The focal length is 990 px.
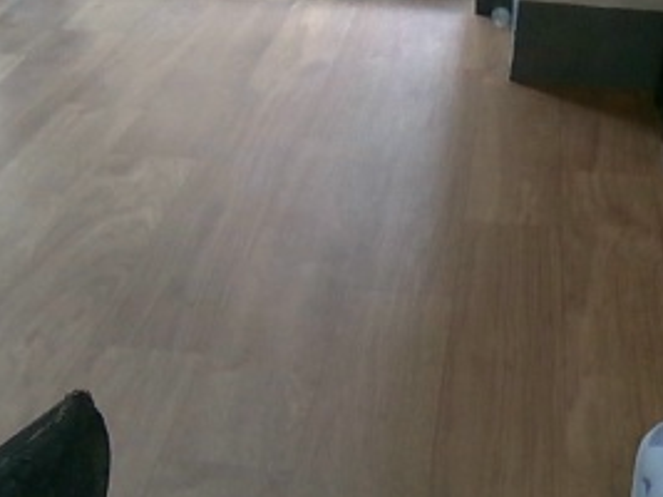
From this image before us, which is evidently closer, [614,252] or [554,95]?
[614,252]

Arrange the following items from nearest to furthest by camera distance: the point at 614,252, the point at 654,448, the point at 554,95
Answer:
the point at 654,448, the point at 614,252, the point at 554,95

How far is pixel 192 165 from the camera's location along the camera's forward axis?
1183 mm

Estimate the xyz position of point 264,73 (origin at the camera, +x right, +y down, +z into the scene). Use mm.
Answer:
(-91, -245, 1390)

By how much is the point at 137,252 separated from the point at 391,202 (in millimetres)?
274

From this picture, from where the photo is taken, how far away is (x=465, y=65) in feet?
4.559

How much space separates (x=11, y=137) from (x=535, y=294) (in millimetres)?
698

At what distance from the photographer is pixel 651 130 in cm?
120.2

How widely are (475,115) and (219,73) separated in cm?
37.4

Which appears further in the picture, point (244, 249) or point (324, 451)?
point (244, 249)

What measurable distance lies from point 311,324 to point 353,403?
0.115 m

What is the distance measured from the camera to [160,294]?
0.967m

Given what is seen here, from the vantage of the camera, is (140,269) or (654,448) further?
(140,269)

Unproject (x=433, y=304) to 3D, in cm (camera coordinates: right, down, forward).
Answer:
(9.7, 5.2, 93.0)

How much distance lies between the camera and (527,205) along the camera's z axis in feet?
3.513

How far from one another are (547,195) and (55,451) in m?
1.035

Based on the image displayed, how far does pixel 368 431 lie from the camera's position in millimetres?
797

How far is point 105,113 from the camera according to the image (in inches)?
51.37

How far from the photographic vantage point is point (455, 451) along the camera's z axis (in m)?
0.773

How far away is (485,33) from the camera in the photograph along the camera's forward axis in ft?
4.863

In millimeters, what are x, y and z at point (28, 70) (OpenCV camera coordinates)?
(-423, -250, 1424)

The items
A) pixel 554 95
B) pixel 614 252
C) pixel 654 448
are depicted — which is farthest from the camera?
pixel 554 95

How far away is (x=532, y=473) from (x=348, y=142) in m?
0.567
